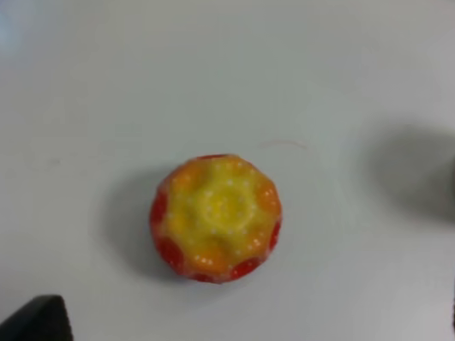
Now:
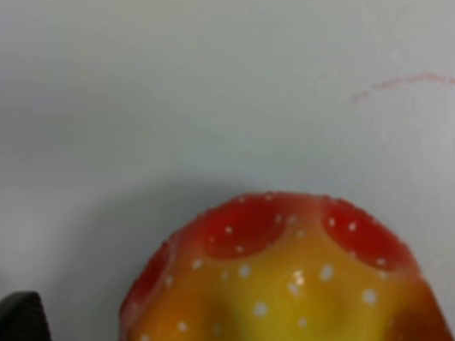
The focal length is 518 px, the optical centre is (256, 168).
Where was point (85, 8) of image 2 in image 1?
[152, 92]
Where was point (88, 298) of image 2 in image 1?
[128, 209]
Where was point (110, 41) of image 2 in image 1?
[160, 106]
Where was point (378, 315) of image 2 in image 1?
[254, 177]
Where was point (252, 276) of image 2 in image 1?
[217, 161]
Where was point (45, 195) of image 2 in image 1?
[119, 162]
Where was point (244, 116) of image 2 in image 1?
[211, 145]
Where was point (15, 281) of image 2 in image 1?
[97, 196]
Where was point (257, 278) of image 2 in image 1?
[218, 161]
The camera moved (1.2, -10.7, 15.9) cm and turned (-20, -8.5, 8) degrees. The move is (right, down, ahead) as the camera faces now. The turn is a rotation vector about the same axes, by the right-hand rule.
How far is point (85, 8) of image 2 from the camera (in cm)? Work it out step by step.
Match in image 1: (152, 92)
Lens distortion: small
Corrected for the turn = (152, 92) rotated by (20, 8.5, -8) degrees = (199, -95)
Shift in x = 199 - 85 = 114 px
Pixels from centre = 199 - 256 = -57 px
Depth = (focal length · move right - pixels from centre · move ahead) / shift = (518 · 1.2 - (-57) · 15.9) / 114 = (621.6 - (-906.3)) / 114 = 1527.9 / 114 = 13.4 cm
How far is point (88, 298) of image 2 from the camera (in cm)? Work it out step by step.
Match in image 1: (128, 209)
Lens distortion: small
Corrected for the turn = (128, 209) rotated by (20, 8.5, -8) degrees = (199, 39)
Shift in y = 39 - 298 = -259 px
Pixels from centre = 39 - 168 = -129 px
Depth = (focal length · move down - pixels from centre · move ahead) / shift = (518 · (-10.7) - (-129) · 15.9) / (-259) = (-5542.6 - (-2051.1)) / (-259) = -3491.5 / (-259) = 13.5 cm
